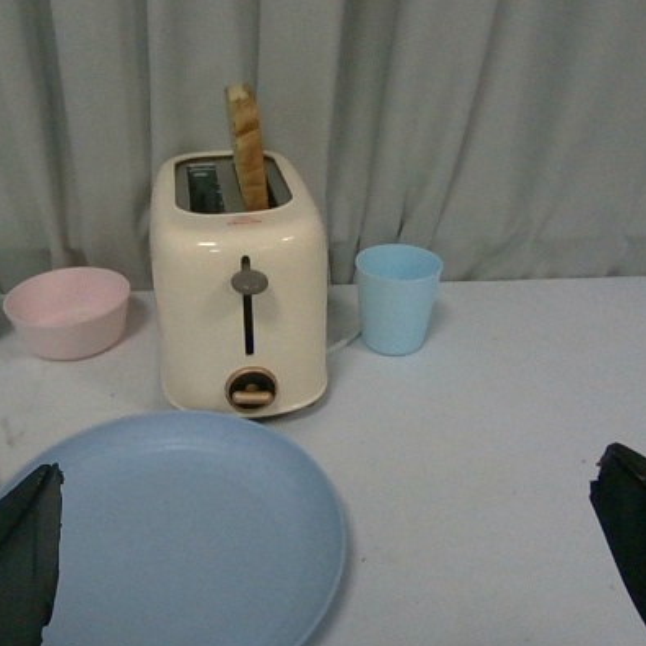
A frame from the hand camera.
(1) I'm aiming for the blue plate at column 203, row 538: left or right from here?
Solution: left
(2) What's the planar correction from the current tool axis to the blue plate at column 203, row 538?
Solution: 3.8 centimetres left / 25.5 centimetres down
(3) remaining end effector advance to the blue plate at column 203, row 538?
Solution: 21.1 centimetres
